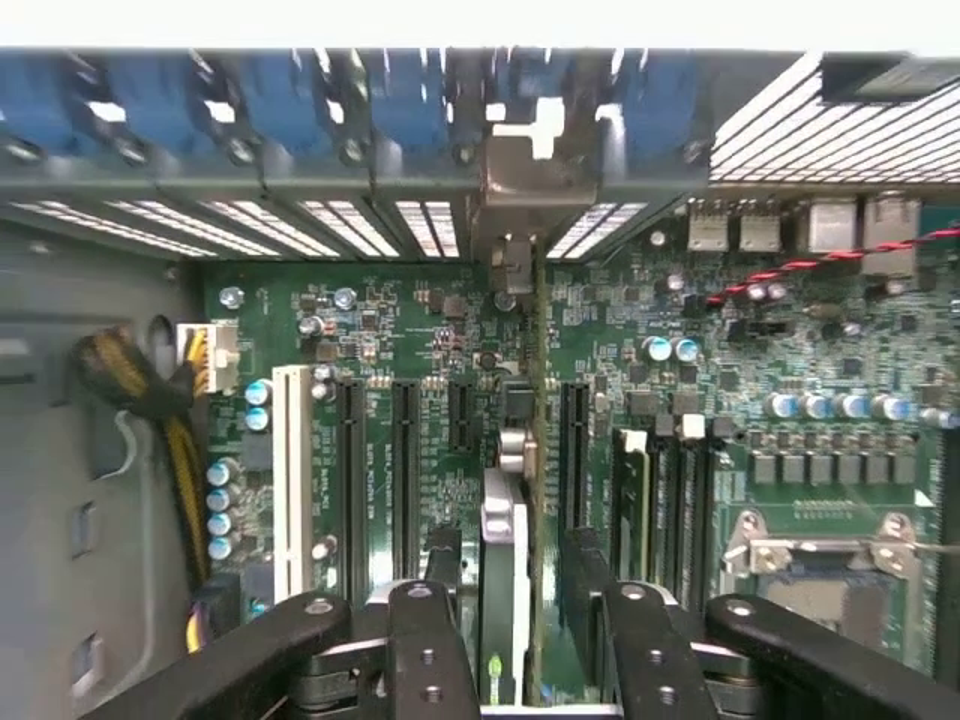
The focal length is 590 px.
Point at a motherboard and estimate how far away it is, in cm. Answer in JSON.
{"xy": [744, 441], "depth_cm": 21.9}
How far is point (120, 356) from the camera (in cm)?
15.1
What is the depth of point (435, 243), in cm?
17.4
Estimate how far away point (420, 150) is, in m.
0.105
